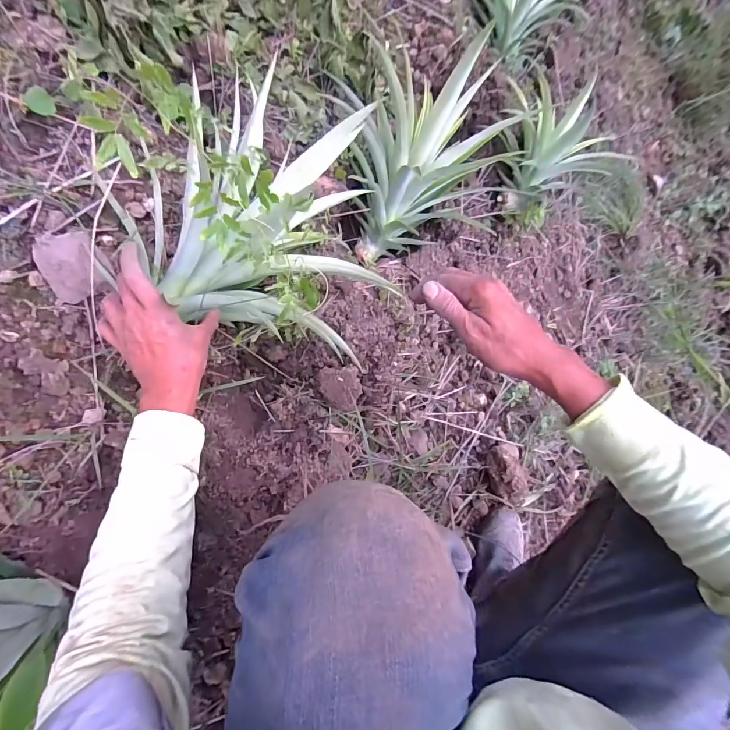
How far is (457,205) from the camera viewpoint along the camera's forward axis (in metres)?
0.77

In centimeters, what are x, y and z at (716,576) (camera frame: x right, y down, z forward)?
(27.8, 16.7, 29.7)

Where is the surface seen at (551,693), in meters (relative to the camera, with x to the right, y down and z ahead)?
(0.135, 0.238, 0.272)

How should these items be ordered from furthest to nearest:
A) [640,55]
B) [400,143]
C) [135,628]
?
[640,55] → [400,143] → [135,628]

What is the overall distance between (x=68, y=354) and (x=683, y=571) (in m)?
0.71

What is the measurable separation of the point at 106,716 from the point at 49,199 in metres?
0.55

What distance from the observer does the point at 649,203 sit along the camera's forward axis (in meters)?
1.32

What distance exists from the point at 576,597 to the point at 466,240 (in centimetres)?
64.2

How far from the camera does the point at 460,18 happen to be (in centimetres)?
88.6

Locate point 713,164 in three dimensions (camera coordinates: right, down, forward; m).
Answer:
(1.531, -0.881, 1.645)

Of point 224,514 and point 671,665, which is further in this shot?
point 224,514

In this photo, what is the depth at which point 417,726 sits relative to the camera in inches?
6.17

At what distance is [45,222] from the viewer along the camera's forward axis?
0.48 m

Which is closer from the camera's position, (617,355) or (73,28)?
(73,28)

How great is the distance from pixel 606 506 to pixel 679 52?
2.13 m

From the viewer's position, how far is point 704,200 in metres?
1.31

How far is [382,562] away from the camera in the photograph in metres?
0.17

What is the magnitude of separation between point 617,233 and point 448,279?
906mm

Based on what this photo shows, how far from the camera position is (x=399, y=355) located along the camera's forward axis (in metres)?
0.62

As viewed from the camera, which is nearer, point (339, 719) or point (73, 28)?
point (339, 719)

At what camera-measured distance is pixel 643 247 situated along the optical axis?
0.99 meters

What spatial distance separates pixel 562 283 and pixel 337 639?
3.287 feet

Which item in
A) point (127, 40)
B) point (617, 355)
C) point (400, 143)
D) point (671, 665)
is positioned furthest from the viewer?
point (617, 355)
